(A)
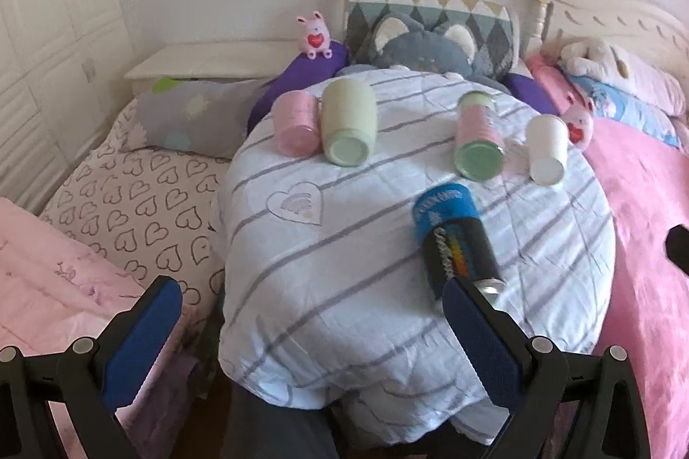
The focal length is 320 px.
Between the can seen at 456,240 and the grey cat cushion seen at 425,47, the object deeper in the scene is the grey cat cushion.
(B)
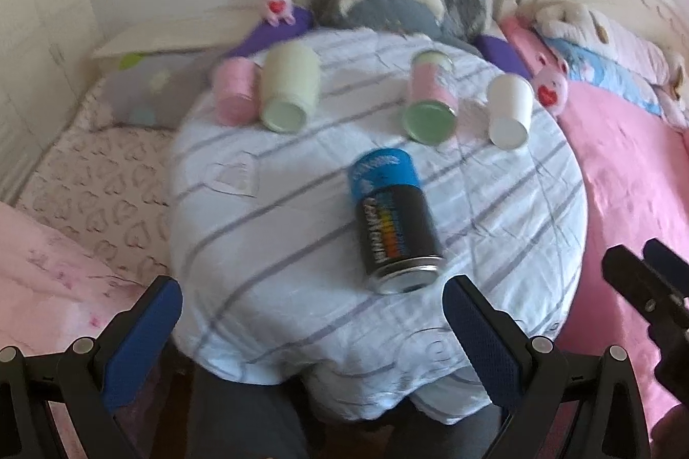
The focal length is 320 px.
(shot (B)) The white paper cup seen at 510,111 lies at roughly 31.9 cm from the camera.
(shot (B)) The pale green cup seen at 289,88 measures 7.4 cm across.
